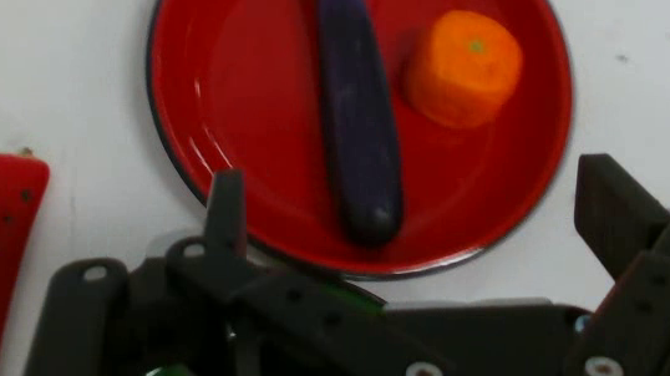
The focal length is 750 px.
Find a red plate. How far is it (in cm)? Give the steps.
Location: (232, 46)
Edge pixels: (154, 14), (564, 141)
Apparent size = sqrt((564 - 154)^2 + (141 - 14)^2) = 429 px
Actual size: about 23.9 cm
Depth = focal length * actual size / apparent size = 750 * 23.9 / 429 = 41.8 cm
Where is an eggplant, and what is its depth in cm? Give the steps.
Location: (359, 128)
Edge pixels: (320, 80), (383, 73)
Apparent size = sqrt((383 - 320)^2 + (80 - 73)^2) = 63 px
Actual size: about 3.5 cm
Depth = focal length * actual size / apparent size = 750 * 3.5 / 63 = 41.7 cm
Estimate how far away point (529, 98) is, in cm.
44.3
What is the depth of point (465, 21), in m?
0.421
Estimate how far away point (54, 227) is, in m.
0.407
